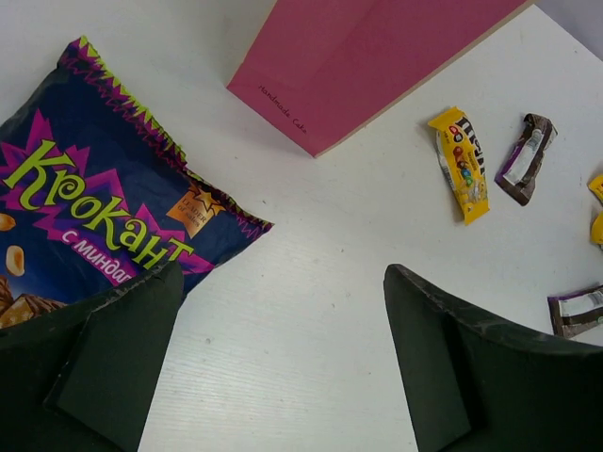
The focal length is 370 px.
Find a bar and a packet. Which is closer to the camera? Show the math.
Bar: pixel (526, 158), depth ≈ 48.2 cm
Packet: pixel (460, 162), depth ≈ 43.4 cm
Depths: 43.4 < 48.2
Closer to the camera: packet
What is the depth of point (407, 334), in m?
0.119
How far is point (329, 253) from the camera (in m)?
0.371
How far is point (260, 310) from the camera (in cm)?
33.6
